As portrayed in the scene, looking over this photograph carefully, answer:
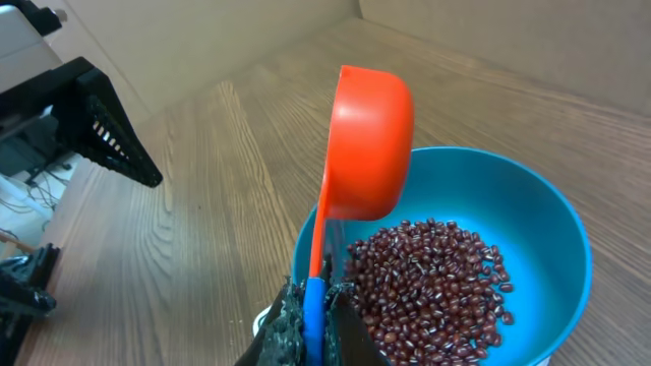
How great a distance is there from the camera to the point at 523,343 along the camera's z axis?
0.617 feet

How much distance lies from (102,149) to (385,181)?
0.697 ft

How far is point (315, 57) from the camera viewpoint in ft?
2.564

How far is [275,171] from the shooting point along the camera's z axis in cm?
49.3

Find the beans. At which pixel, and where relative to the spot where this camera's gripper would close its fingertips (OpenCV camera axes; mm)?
(427,285), offset (73, 37, 133)

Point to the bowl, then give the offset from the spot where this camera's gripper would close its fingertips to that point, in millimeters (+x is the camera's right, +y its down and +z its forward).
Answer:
(529, 219), offset (135, -10, 119)

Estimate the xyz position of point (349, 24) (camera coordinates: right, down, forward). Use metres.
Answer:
(0.070, -0.414, 0.871)

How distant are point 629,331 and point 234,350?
303 mm

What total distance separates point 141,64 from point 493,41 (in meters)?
0.794

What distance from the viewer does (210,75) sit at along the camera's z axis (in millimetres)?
901

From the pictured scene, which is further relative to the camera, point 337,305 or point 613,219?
point 613,219

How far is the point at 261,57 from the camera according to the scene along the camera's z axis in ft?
2.989

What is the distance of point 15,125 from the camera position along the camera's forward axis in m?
0.171

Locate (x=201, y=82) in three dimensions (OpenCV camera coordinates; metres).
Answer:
(-0.332, -0.271, 0.905)

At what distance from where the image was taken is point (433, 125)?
44.4 cm

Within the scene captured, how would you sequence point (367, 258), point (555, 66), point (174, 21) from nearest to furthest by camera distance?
point (367, 258), point (555, 66), point (174, 21)

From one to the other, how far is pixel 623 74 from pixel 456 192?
0.246m

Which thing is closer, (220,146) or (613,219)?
(613,219)

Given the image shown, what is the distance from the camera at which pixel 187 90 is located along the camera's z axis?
90.4 cm
